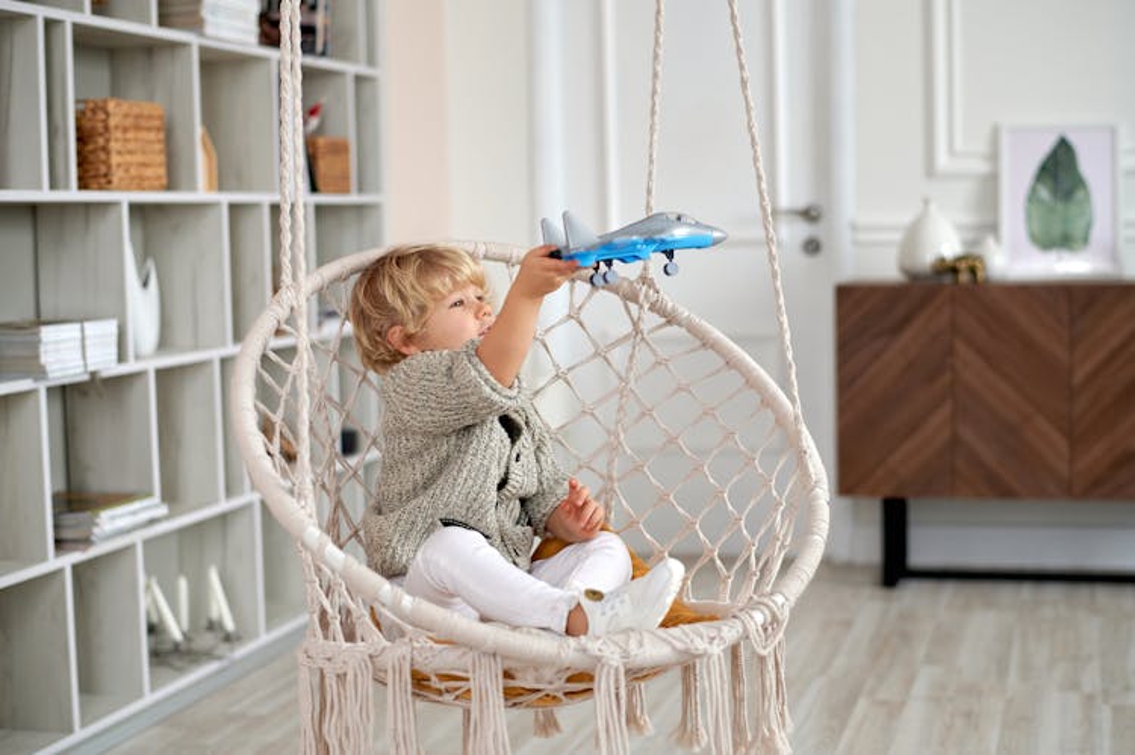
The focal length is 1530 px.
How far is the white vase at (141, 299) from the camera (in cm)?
312.5
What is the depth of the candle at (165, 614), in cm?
322.3
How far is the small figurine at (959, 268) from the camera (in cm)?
386.1
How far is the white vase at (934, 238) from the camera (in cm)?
391.8
